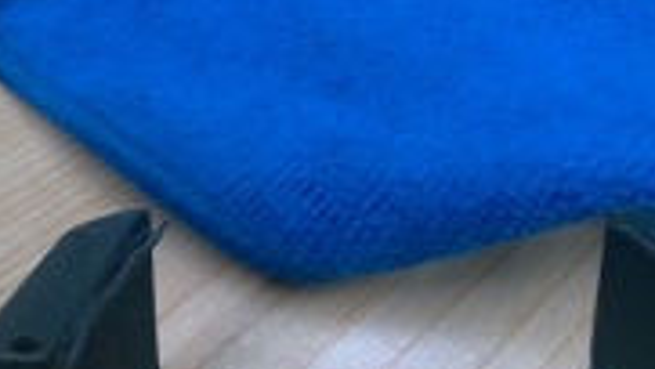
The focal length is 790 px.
Question: Depth estimate for the point at (443, 124), please. In millimetres, please.
Answer: 140 millimetres

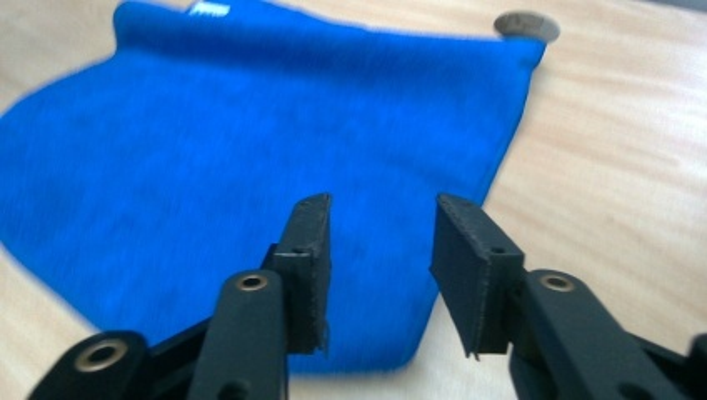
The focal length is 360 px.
Question: Depth estimate for the point at (354, 180), please. In millimetres, please.
Answer: 199 millimetres

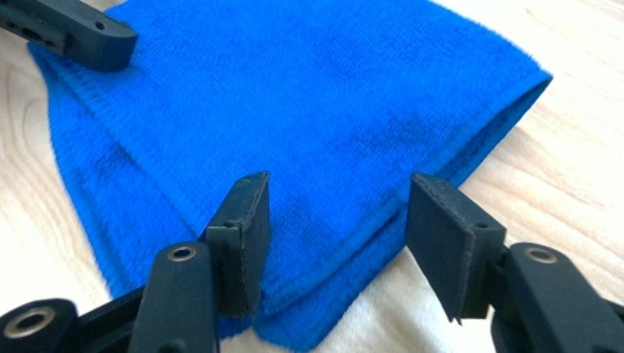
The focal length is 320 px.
Question: Depth estimate for the point at (306, 18), please. In millimetres, please.
Answer: 134 millimetres

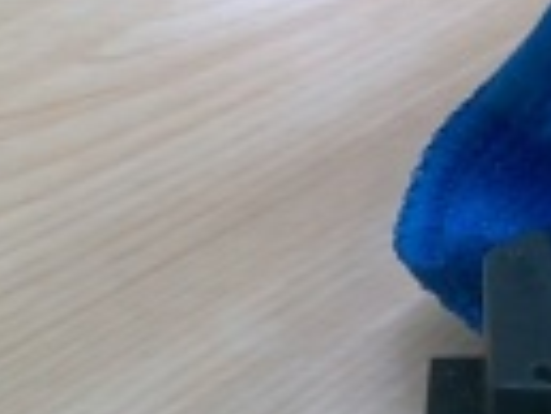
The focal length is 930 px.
Question: Depth estimate for the point at (168, 262), please. In millimetres, please.
Answer: 152 millimetres

